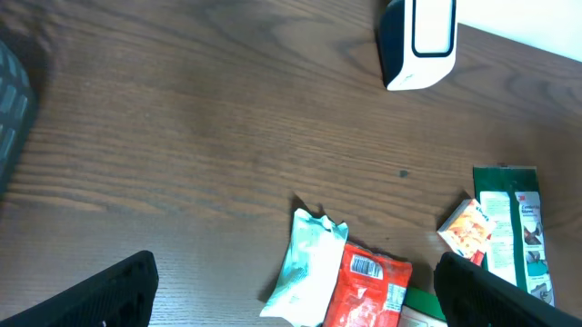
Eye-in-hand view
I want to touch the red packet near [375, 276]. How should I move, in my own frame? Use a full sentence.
Expressed in the hand's own frame, the displacement to the red packet near [375, 276] is 101 millimeters to the right, 213 millimeters down and 194 millimeters forward.

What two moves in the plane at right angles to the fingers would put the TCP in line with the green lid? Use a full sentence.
The sideways and vertical offset from the gripper's axis to the green lid is 166 millimeters to the right and 255 millimeters down.

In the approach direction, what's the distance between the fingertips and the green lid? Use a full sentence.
In the gripper's forward direction, the gap from the tips to the green lid measures 192 millimeters.

